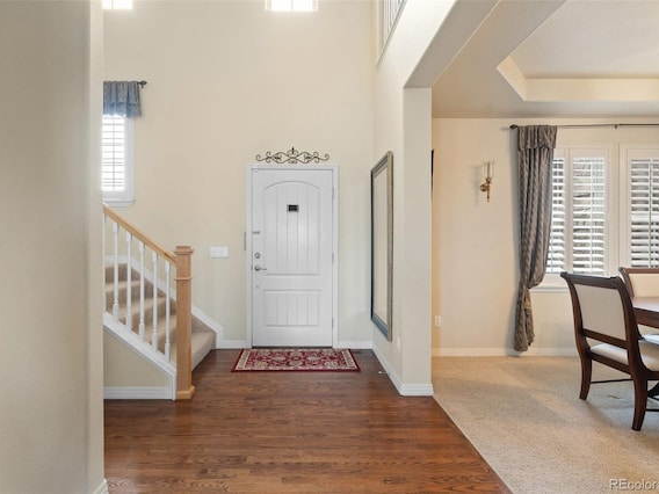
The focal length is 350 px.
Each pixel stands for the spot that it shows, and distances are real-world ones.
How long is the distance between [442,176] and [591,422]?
258cm

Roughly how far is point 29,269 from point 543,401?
345 centimetres

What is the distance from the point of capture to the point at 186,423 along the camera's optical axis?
2376 mm

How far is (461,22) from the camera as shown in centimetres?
194

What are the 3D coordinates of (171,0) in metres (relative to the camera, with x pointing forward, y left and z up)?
(4.01, 1.87, 2.90)

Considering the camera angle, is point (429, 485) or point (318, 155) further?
point (318, 155)

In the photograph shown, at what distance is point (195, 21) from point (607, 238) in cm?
537

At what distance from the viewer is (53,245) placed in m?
1.31

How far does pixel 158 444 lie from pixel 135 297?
80.8 inches

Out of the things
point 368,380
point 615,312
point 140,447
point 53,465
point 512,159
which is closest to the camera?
point 53,465

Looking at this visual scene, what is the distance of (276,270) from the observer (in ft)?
13.7

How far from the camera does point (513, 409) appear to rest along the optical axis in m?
2.72

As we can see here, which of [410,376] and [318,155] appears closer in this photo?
[410,376]

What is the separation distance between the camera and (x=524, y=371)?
3544 mm

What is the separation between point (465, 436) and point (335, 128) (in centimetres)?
337

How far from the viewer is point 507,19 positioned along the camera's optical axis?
2.35 meters

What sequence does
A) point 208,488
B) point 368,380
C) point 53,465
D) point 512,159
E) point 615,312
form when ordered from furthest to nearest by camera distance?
point 512,159 > point 368,380 > point 615,312 > point 208,488 > point 53,465

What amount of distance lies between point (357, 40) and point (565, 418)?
4.26 m

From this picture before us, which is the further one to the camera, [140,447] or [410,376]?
[410,376]

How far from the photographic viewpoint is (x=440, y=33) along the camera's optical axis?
206 cm

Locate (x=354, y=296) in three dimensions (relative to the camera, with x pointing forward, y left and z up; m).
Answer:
(4.26, -0.29, -0.60)

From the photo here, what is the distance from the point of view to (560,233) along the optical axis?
4051mm

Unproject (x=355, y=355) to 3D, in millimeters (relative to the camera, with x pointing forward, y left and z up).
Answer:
(3951, -286, -1224)
